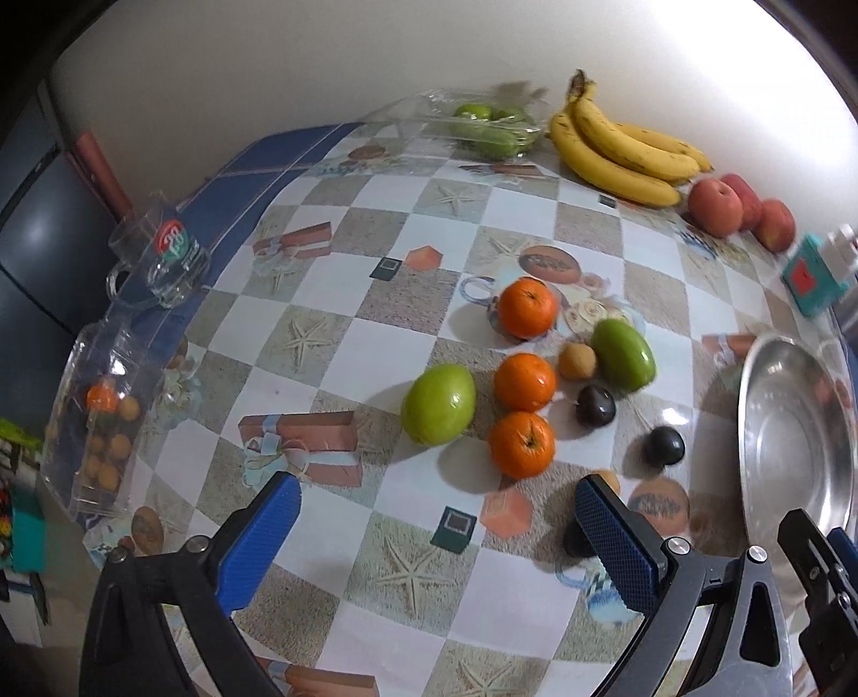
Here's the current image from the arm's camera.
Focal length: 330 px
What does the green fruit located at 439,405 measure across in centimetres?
4.7 cm
